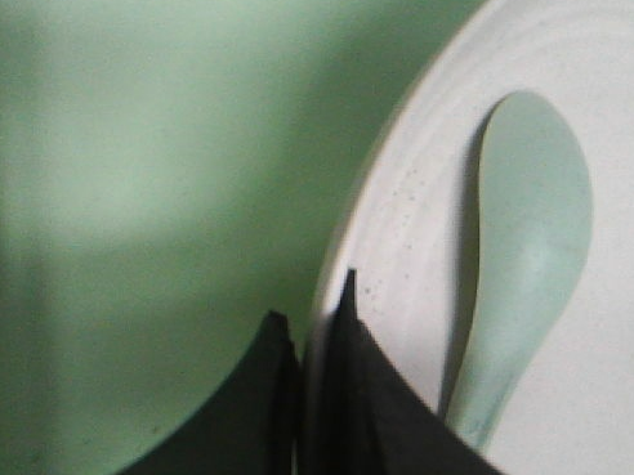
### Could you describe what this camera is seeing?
A close-up shows part of a round white dish with a pale green spoon lying in it. The dish's rim curves across the view, with a green surface to the left. Dark, pointed shapes, probably the gripper's fingertips, reach in from the bottom edge around the rim.

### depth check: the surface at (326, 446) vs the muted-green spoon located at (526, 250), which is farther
the muted-green spoon located at (526, 250)

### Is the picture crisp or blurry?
Fairly blurry and soft

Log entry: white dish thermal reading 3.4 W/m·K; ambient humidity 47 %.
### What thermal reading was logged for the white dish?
The white dish's logged thermal reading is 3.4 W/m·K.

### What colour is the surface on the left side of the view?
Muted green

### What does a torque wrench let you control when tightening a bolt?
The amount of twisting force

